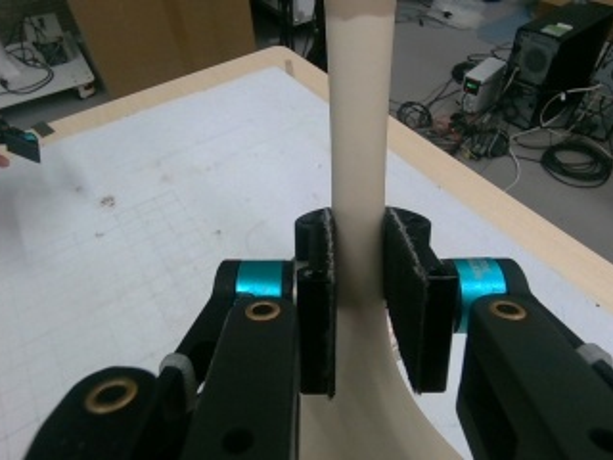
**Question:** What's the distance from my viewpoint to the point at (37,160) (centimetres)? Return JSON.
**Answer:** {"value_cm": 46.7}

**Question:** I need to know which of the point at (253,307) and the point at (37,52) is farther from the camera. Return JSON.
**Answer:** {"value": "point at (37,52)"}

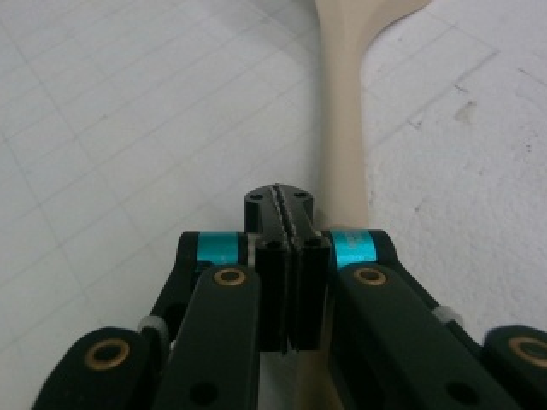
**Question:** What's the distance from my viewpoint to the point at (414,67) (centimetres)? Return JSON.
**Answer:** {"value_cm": 14.3}

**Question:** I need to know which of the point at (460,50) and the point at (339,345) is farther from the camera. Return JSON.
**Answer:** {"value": "point at (460,50)"}

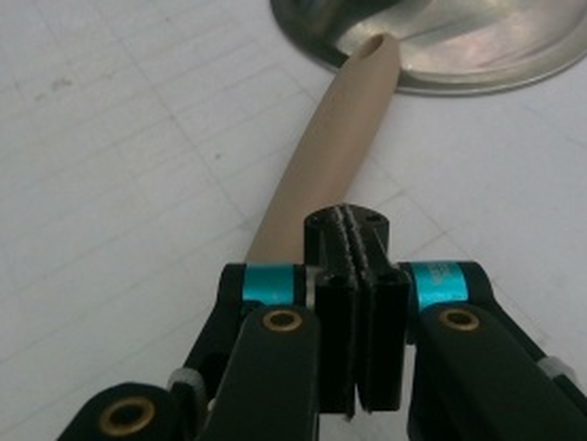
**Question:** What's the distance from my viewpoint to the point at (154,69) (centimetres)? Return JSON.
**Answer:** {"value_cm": 19.4}

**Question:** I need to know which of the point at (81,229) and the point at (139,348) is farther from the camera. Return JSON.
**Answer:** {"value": "point at (81,229)"}

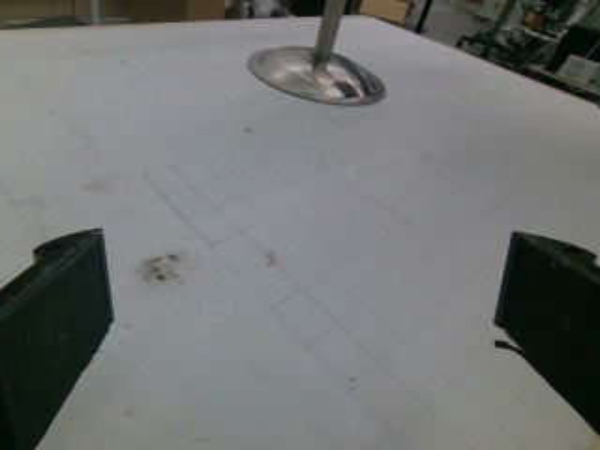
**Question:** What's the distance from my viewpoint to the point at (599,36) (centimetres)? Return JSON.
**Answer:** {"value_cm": 289.2}

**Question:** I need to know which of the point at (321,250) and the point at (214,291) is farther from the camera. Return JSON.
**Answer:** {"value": "point at (321,250)"}

